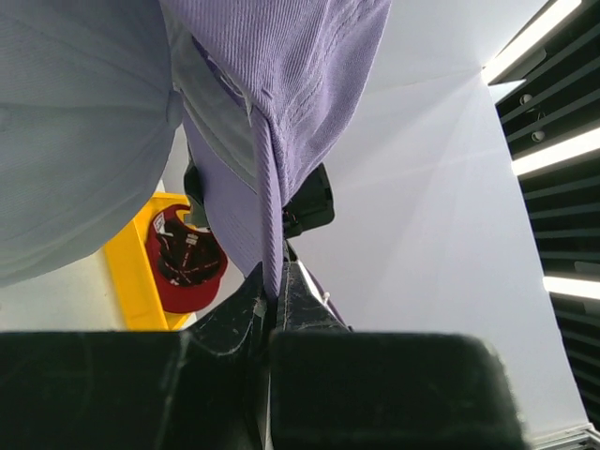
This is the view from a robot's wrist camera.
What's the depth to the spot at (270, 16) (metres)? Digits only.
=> 0.096
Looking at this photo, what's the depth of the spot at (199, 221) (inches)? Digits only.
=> 11.7
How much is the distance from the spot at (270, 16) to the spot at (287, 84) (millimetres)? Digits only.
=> 19
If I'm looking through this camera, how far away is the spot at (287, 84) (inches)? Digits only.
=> 4.3
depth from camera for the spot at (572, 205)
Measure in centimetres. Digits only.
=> 237.7
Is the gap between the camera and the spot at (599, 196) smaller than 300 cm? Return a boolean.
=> True
